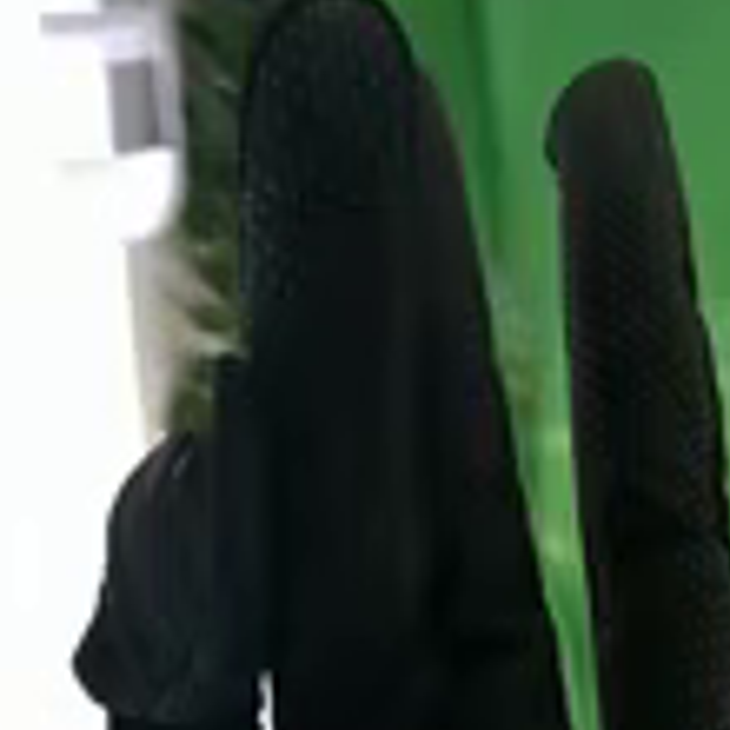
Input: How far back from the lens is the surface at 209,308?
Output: roughly 287.7 cm
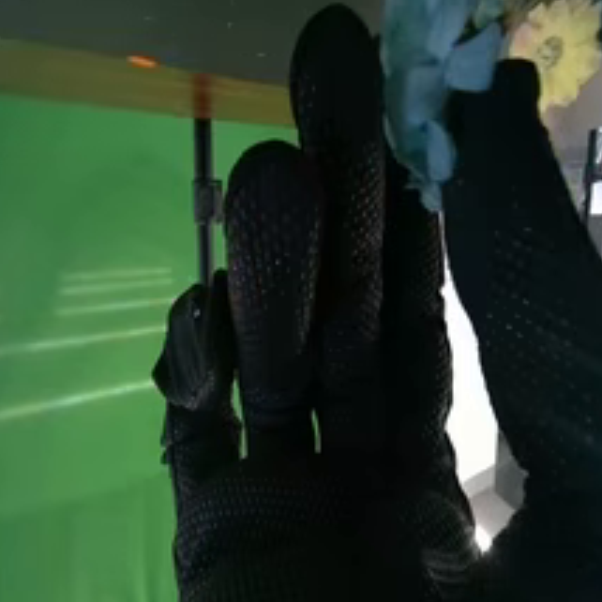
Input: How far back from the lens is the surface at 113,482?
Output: roughly 118.4 cm
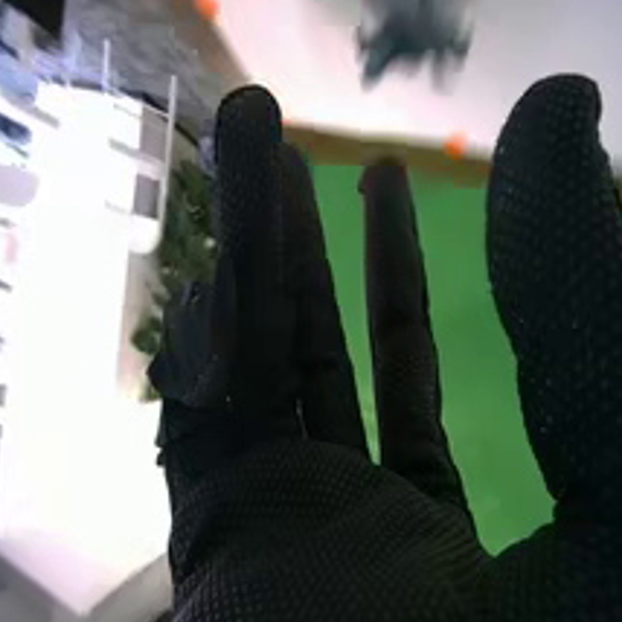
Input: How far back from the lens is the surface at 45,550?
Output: roughly 261.0 cm
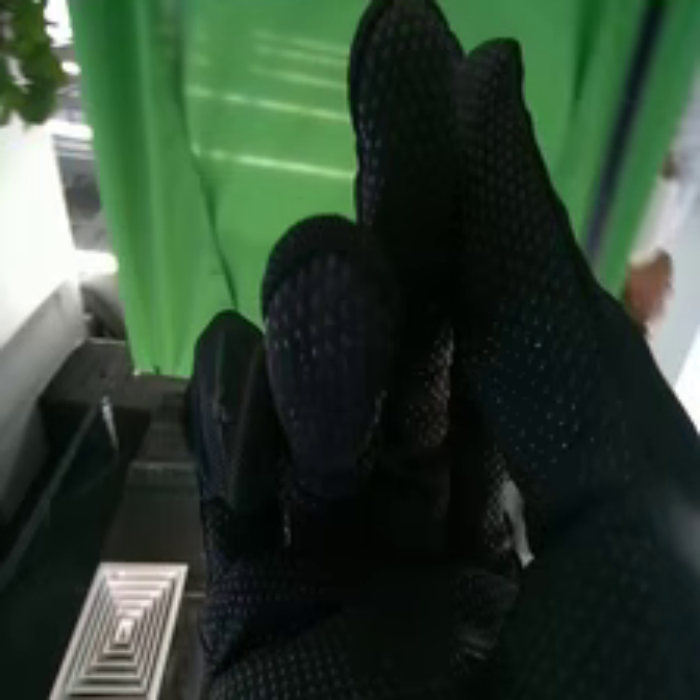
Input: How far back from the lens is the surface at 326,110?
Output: roughly 111.0 cm
